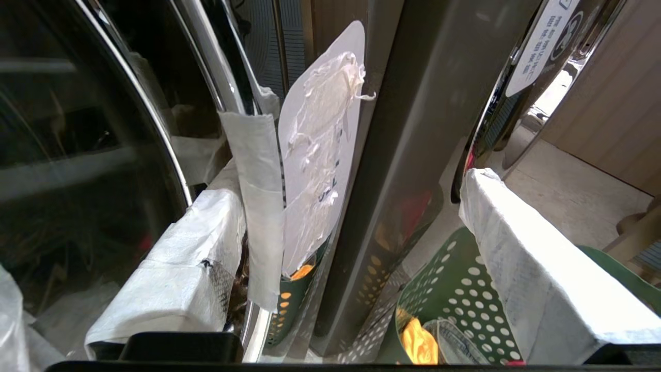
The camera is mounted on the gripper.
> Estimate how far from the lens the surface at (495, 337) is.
52.6 centimeters.
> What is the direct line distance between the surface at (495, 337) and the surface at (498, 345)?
1.6 centimeters.
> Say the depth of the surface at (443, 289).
55.1 centimeters.
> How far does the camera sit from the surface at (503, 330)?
51.4 centimeters.
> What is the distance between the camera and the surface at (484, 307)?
51.8 centimeters.
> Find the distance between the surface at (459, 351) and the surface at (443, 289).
12.2 centimeters.
